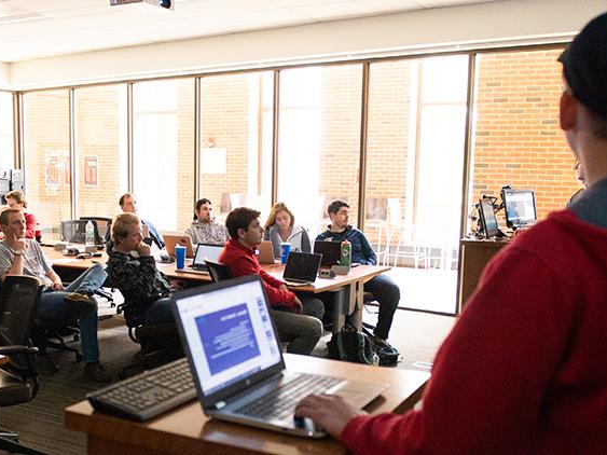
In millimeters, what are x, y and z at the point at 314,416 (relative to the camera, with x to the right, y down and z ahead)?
(22, 376, 1302)

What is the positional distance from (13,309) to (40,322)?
1.24 metres

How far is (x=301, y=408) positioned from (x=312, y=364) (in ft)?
1.86

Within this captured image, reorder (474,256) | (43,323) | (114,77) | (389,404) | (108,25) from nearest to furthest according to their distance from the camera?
1. (389,404)
2. (43,323)
3. (474,256)
4. (108,25)
5. (114,77)

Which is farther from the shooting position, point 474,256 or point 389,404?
point 474,256

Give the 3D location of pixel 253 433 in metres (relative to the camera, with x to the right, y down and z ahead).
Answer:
(-0.10, 0.44, 1.39)

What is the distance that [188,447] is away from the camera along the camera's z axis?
4.49ft

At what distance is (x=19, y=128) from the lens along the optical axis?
10707 millimetres

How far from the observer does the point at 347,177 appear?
7758 mm

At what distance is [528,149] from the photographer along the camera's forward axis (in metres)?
6.79

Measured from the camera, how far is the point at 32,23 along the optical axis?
7440mm

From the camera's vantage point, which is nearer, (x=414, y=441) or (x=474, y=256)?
(x=414, y=441)

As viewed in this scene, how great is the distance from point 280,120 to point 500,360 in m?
7.54

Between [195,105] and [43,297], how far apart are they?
4.63 meters

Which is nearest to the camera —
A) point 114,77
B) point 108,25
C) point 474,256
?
point 474,256

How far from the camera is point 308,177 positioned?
8180 mm

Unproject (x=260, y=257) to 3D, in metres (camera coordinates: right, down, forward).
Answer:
(-0.37, 0.26, 5.64)

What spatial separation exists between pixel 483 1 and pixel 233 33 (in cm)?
302

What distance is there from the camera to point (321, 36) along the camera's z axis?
23.6 feet

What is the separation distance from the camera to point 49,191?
1060 cm

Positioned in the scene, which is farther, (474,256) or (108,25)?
(108,25)

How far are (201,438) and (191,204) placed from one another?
787 centimetres

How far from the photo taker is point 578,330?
2.61 feet
